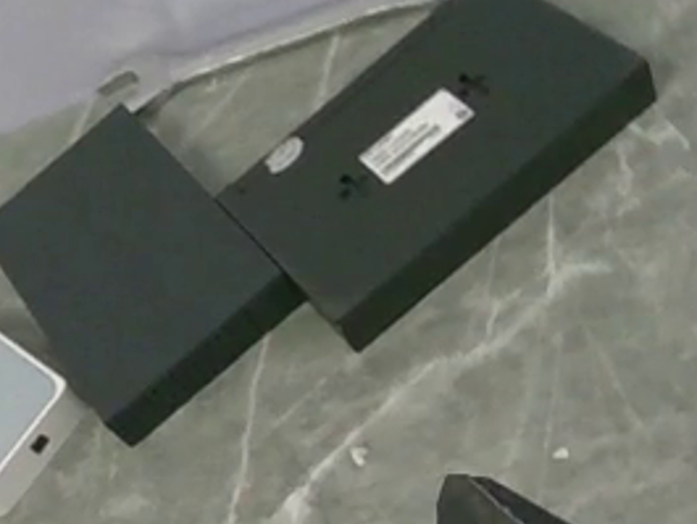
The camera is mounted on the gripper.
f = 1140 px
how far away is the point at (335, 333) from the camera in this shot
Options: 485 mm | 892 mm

485 mm

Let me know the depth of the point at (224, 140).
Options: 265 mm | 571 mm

571 mm

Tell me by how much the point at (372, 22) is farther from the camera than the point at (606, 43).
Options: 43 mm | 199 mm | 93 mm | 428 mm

93 mm

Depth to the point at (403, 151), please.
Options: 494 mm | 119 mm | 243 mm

494 mm

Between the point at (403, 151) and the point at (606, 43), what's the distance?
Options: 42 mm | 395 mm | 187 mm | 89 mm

89 mm

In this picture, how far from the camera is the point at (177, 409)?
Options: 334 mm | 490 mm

490 mm

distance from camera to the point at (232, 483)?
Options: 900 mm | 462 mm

462 mm

